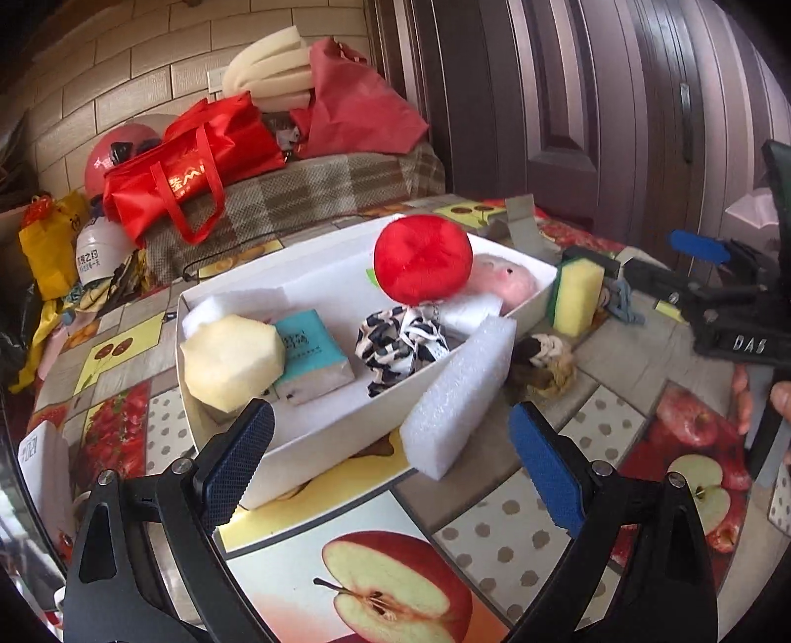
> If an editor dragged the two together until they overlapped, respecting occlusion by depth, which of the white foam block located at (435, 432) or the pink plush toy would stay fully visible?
the white foam block
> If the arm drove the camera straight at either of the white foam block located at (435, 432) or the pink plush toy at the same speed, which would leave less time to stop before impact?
the white foam block
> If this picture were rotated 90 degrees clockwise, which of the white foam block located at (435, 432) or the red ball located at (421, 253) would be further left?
the white foam block
